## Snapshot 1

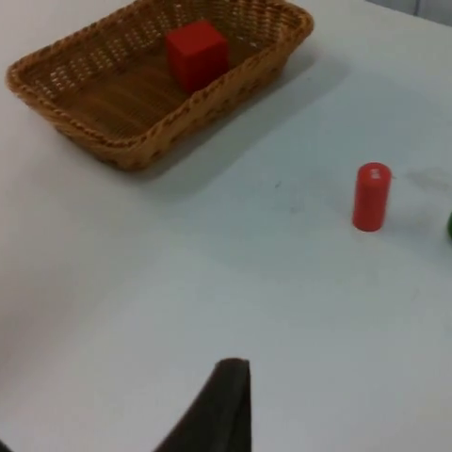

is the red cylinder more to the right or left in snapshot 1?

Right.

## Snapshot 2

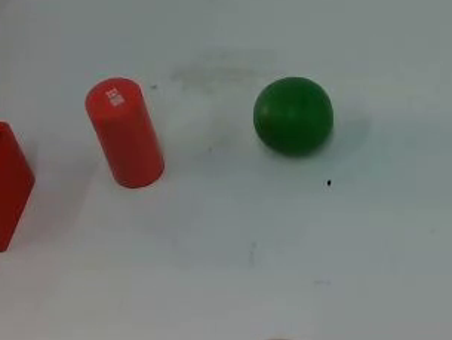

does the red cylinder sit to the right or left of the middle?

Left.

